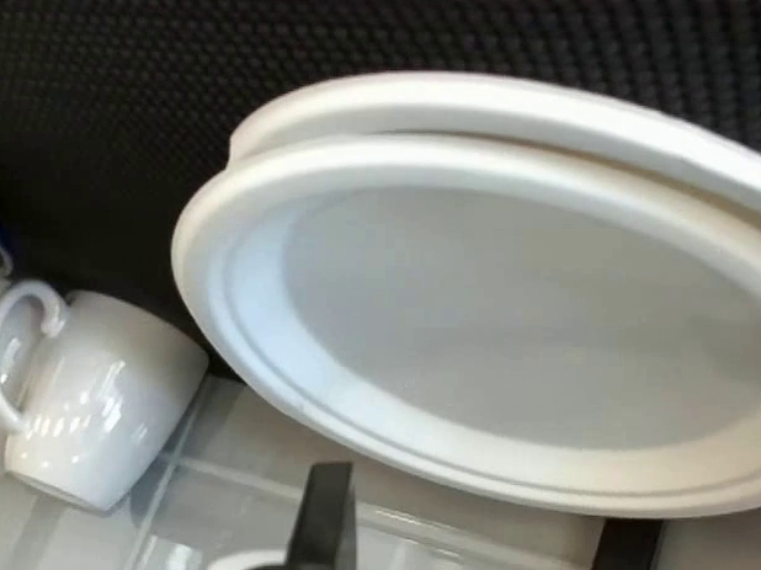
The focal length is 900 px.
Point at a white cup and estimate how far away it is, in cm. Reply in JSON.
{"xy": [115, 366], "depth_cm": 47.7}
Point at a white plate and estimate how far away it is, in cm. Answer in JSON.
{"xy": [488, 304], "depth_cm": 29.2}
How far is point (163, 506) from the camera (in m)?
0.523
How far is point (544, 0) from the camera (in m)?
0.174
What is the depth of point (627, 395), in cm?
32.1
